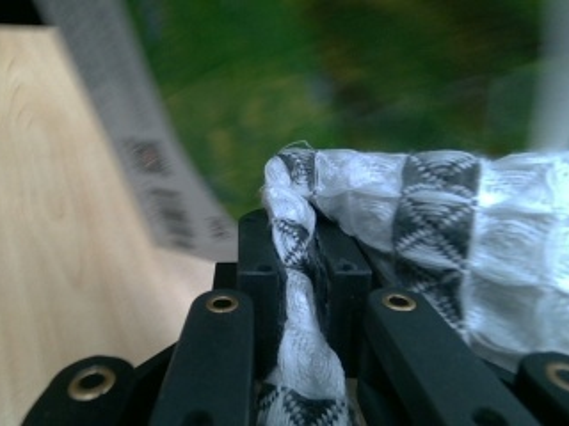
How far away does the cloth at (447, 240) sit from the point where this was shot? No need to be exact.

approximately 3 inches

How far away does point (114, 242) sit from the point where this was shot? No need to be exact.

approximately 8 inches

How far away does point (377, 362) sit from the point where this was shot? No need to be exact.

approximately 3 inches

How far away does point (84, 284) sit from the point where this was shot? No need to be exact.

approximately 7 inches

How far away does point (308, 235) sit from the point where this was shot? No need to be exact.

approximately 4 inches

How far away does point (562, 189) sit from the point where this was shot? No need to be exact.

approximately 3 inches

